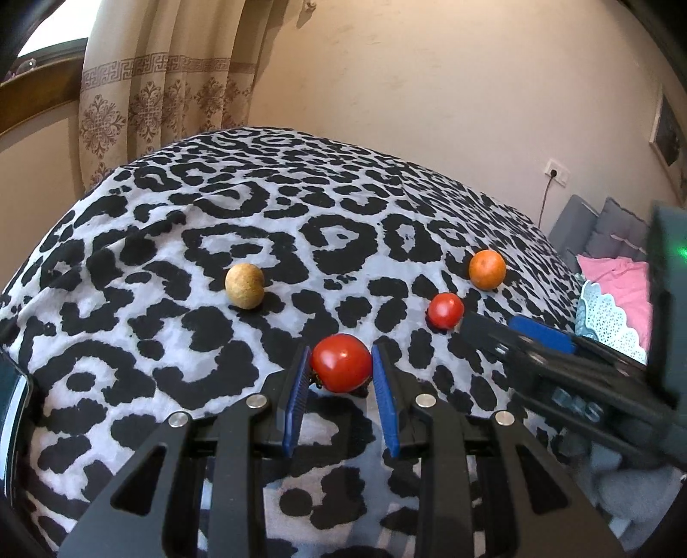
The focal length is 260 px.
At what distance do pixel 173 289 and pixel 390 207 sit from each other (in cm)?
23.8

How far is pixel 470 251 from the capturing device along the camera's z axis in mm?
283

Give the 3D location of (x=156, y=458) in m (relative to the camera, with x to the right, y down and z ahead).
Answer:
(-0.051, 0.049, 0.048)

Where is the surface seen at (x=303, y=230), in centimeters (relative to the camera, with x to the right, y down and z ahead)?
(-3.2, -4.6, 22.6)

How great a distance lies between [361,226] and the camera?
25.2 cm

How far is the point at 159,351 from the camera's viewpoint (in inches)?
4.67

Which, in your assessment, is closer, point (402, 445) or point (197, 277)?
point (402, 445)

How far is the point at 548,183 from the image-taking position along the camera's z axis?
3.233 feet

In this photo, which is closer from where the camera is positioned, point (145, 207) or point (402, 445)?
point (402, 445)

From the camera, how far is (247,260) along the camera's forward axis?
7.27 inches

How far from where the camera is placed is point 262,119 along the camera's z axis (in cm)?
101.6

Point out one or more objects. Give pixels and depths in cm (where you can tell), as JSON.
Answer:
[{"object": "smaller red tomato", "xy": [446, 310], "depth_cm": 18.0}, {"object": "pale blue lacy basket", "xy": [610, 318]}, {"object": "large red tomato", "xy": [341, 362], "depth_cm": 11.3}, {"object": "tan round fruit", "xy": [244, 285], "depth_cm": 14.6}, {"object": "leopard-print cloth", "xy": [171, 344], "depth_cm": 12.5}]

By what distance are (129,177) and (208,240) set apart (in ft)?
0.453

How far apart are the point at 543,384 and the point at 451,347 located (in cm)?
10.2

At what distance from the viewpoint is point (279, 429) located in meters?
0.070

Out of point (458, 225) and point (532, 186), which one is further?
point (532, 186)

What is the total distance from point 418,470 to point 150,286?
195 mm

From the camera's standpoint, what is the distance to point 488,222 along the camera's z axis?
0.385m
